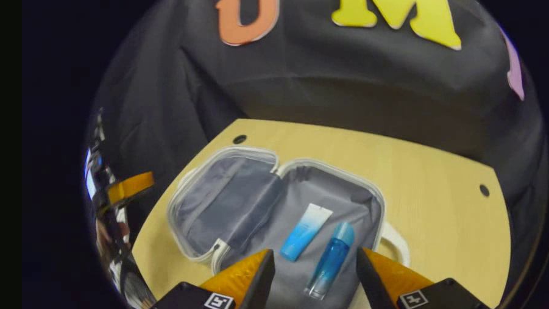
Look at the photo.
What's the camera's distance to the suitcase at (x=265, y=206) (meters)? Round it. 0.33 meters.
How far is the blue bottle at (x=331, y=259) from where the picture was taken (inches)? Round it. 10 inches.
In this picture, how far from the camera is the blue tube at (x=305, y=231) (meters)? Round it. 0.30 meters.
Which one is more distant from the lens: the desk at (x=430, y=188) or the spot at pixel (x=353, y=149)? The spot at pixel (x=353, y=149).
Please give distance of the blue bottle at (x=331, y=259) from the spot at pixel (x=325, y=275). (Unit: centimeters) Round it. 3 centimeters.
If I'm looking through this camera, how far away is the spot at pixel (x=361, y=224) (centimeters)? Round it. 30 centimeters.
